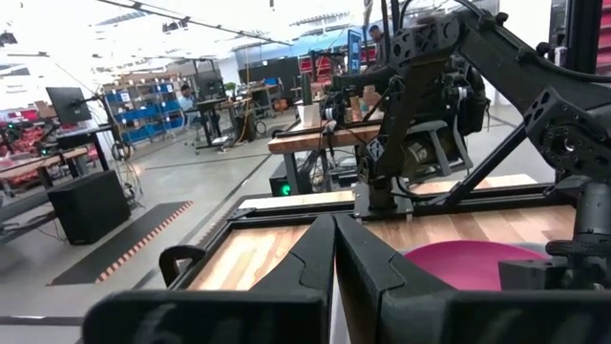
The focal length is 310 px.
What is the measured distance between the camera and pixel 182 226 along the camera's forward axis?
275.4 cm

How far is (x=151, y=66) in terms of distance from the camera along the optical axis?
5195mm

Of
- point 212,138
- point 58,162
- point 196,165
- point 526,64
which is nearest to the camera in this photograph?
point 526,64

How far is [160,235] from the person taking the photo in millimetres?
2662

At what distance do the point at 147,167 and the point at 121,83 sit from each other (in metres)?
1.385

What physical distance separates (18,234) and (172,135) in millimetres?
2958

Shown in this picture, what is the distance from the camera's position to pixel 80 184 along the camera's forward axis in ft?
8.864

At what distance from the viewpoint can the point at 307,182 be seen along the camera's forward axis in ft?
6.626

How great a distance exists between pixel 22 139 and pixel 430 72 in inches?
193.62

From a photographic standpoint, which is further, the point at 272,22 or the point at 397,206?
the point at 272,22

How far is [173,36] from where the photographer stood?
5.081m

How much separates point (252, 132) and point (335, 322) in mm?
5203

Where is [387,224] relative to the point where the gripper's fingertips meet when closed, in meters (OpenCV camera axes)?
(0.159, 0.086, 0.548)

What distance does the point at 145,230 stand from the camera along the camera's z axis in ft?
9.263

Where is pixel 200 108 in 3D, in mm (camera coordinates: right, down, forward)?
(-1815, -1116, 5204)

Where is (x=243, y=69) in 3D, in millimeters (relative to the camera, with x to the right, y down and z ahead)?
(-1100, -1819, 5330)

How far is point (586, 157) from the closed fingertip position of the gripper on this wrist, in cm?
27.0

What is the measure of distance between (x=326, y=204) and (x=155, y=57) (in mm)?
5475

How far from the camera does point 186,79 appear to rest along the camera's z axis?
5332mm

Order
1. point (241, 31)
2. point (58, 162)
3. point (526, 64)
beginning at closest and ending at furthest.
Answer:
point (526, 64) < point (58, 162) < point (241, 31)

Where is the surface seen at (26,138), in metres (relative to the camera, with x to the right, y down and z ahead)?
(-3.482, -0.452, 3.785)

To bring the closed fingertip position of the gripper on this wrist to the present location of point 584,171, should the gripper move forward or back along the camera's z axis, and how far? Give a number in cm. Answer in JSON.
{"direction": "forward", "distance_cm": 15.1}

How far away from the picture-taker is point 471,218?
0.619 meters

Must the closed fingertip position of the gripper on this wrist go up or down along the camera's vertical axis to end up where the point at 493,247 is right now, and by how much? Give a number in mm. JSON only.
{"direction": "down", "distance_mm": 91}

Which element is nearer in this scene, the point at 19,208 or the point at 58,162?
the point at 19,208

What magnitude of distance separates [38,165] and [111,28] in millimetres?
2922

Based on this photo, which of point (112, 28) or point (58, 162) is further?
point (112, 28)
